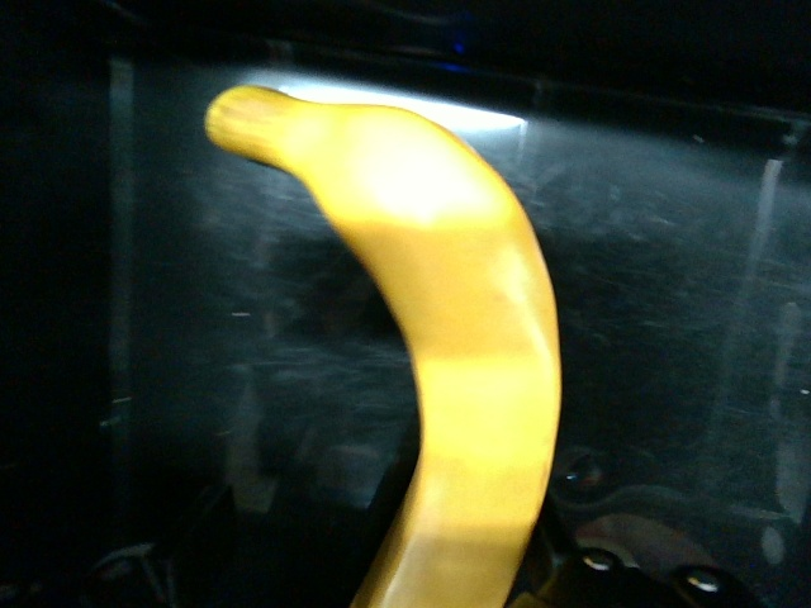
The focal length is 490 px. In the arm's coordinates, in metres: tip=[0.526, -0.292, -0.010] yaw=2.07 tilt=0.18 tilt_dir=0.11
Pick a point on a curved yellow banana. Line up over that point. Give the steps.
Curved yellow banana: at (444, 237)
Spot straight below the gripper: (378, 495)
Error right in the picture ≈ 0.021 m
Error up in the picture ≈ 0.089 m
Picture right, in the arm's axes = (cos(yaw), sin(yaw)) = (cos(2.07), sin(2.07)) = (-0.479, 0.878)
Picture up, in the arm's axes = (-sin(yaw), cos(yaw)) = (-0.878, -0.479)
Move = error right · picture right + error up · picture up = 0.021 · (-0.479, 0.878) + 0.089 · (-0.878, -0.479) = (-0.088, -0.024) m
Target = tip + move = (0.526, -0.292) + (-0.088, -0.024) = (0.438, -0.316) m
Distance to move = √((-0.088)² + (-0.024)²) = 0.091 m
Lined up before moving (within 0.02 m)? 0.091 ≥ 0.02, so no
